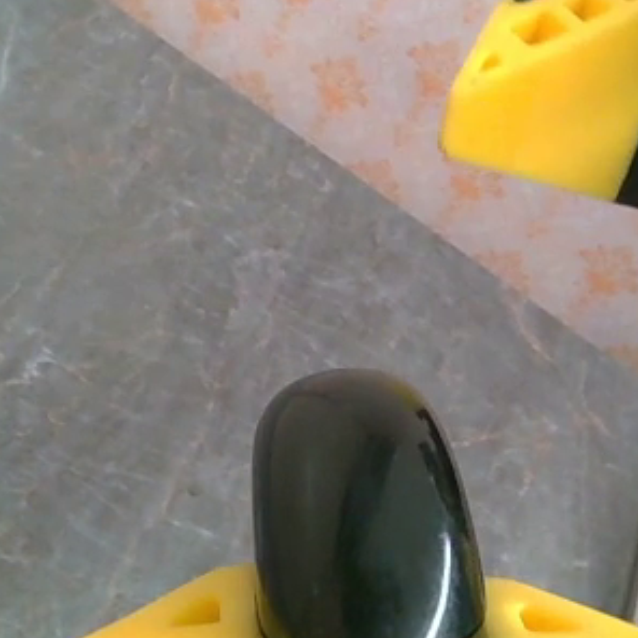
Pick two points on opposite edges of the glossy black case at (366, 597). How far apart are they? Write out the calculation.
True size ≈ 2.0 cm
Opposite edges: (255, 600), (485, 595)
Size in the image = sqrt((485 - 255)^2 + (600 - 595)^2) = 230 px
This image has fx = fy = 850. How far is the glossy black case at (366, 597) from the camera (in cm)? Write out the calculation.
Distance from the camera = focal length * true size / size in the image = 850 * 2.0 / 230 = 7.4 cm
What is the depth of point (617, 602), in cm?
49.4
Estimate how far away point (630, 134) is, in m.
0.202
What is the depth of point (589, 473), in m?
0.569
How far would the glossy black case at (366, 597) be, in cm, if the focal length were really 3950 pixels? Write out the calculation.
Distance from the camera = focal length * true size / size in the image = 3950 * 2.0 / 230 = 34.3 cm
